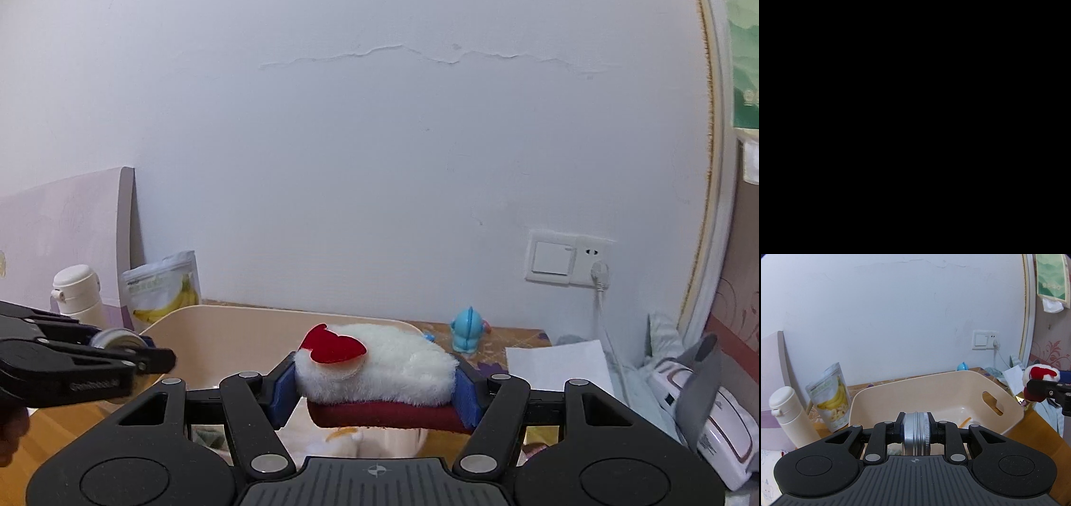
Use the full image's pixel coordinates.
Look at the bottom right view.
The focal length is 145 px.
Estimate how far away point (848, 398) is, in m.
0.378
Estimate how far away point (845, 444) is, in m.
0.068
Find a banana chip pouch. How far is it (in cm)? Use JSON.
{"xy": [834, 397], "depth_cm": 32.2}
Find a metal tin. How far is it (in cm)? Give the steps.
Location: (917, 434)
Edges: (903, 434), (930, 433)
Size in pixels = √((930 − 903)² + (434 − 433)²) = 27 px
Actual size ≈ 1.9 cm
Depth = focal length × actual size ÷ size in pixels = 145 × 1.9 ÷ 27 = 10.2 cm
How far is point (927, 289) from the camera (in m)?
0.446
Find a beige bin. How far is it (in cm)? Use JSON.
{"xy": [935, 386], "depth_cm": 34.7}
